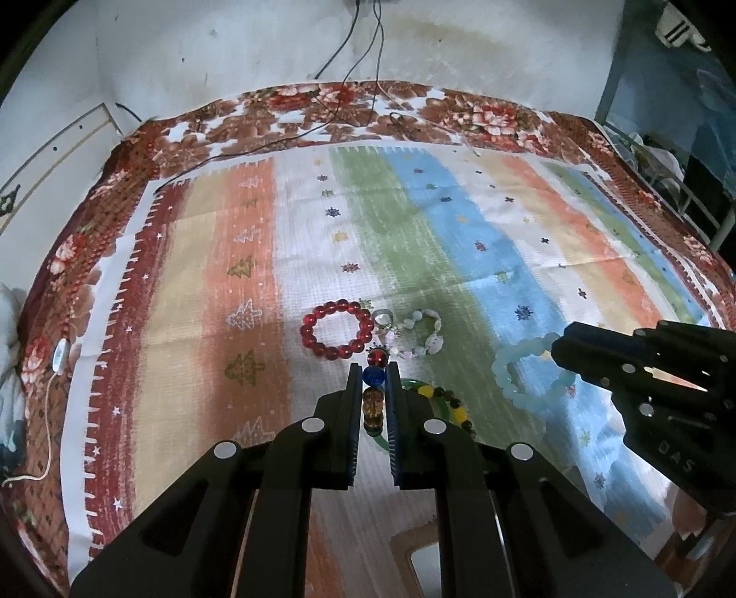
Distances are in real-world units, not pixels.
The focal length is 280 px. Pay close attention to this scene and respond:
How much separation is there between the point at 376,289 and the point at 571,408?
0.267m

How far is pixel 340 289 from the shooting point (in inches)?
12.76

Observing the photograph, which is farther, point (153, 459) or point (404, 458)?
point (153, 459)

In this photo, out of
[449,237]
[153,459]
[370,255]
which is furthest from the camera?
[449,237]

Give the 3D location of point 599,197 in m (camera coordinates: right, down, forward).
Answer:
(0.688, -0.323, 0.608)

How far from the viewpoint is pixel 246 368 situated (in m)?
0.252

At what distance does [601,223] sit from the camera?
50.3 cm

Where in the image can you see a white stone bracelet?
(421,334)

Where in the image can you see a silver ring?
[383, 316]

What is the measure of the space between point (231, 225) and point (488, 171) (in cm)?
54.3

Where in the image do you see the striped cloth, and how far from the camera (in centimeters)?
(460, 239), 39.1 centimeters

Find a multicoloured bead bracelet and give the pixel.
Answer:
[373,391]

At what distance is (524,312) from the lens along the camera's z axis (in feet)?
1.049

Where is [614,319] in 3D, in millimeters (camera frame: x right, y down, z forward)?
(382, 24, 325)

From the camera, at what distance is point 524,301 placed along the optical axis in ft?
1.082

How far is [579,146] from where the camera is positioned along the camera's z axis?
0.773 m

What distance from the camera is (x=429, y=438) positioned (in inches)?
2.87

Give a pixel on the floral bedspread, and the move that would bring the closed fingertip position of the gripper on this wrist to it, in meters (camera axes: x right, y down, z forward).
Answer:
[414, 106], offset (0.133, -0.657, 0.597)

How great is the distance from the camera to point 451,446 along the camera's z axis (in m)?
0.069

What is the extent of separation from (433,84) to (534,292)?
2.927 ft

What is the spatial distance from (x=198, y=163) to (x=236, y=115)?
0.270 meters

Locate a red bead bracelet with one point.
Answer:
(336,329)

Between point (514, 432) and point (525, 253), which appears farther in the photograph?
point (525, 253)
